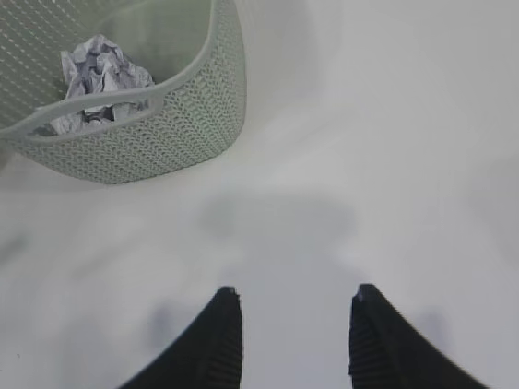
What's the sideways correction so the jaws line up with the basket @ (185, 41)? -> The left-right offset of the basket @ (185, 41) with respect to the end effector is 3.1 inches left.
